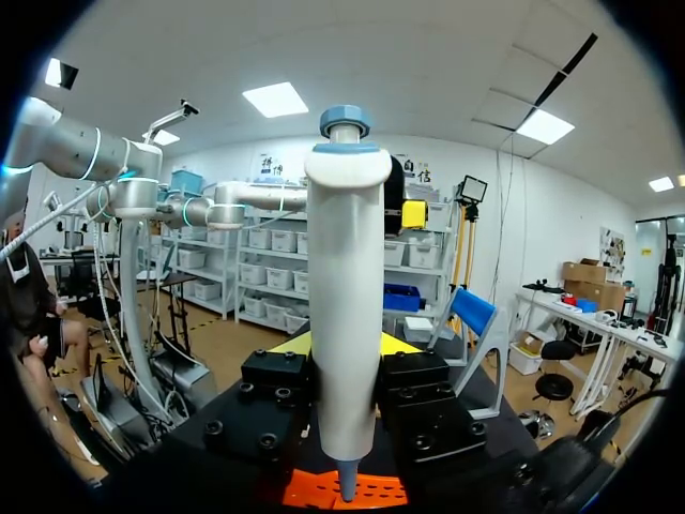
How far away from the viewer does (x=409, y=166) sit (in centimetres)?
263.7

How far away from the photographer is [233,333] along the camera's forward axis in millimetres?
2194

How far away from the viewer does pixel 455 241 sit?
1970 millimetres

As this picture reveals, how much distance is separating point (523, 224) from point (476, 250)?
858mm

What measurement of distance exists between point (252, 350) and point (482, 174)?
3391 mm

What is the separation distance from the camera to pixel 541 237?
7.462 feet

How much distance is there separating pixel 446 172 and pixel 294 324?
8.334 ft

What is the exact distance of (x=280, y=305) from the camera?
8.247 feet

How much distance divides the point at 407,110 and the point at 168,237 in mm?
3908

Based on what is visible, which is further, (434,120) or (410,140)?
(410,140)

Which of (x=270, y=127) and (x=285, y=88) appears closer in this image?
(x=285, y=88)

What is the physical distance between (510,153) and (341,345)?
3533 millimetres

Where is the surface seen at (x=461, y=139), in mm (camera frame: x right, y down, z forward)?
(1502, -1447, 2425)

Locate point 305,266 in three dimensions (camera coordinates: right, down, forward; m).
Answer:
(-0.509, 0.192, 2.739)

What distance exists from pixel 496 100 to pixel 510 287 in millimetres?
2260

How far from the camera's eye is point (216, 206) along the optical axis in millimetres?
707

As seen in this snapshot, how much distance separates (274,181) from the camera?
2.965 m

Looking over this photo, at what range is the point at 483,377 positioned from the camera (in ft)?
1.697

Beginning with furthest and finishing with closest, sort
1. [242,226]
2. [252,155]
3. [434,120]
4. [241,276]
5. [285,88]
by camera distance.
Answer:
[252,155]
[241,276]
[434,120]
[285,88]
[242,226]

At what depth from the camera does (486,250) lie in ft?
8.004

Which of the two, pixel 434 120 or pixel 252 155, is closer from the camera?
pixel 434 120

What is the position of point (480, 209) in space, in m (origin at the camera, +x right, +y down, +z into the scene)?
(1.676, -0.517, 2.462)

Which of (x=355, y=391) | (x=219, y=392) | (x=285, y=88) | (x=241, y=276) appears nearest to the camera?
(x=355, y=391)
